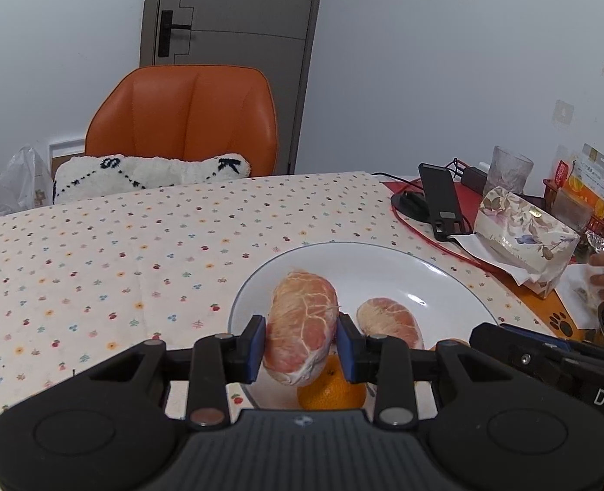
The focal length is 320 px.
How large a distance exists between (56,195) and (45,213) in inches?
12.44

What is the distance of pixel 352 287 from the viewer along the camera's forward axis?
279 mm

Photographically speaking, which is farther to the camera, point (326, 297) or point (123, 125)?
point (123, 125)

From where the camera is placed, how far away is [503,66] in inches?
26.44

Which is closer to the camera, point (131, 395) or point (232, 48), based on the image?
point (131, 395)

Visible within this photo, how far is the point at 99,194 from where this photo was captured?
58.0 cm

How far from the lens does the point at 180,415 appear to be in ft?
0.563

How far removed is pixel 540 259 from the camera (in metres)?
0.306

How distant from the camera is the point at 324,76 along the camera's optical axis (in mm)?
1464

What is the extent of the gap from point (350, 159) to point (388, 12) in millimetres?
679

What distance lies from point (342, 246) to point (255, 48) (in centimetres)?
152.3

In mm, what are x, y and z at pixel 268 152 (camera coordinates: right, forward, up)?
(-68, 638, 189)

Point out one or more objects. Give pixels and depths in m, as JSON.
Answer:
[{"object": "plate", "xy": [257, 276], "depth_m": 0.238}, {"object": "peeled pomelo segment", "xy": [299, 329], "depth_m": 0.140}]

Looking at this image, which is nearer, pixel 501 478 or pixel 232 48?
pixel 501 478

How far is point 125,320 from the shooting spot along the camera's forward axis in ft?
0.745

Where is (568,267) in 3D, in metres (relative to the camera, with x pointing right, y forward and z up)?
(0.426, 0.385, -0.034)

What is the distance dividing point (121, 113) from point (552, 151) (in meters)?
1.065

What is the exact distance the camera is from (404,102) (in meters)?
1.054
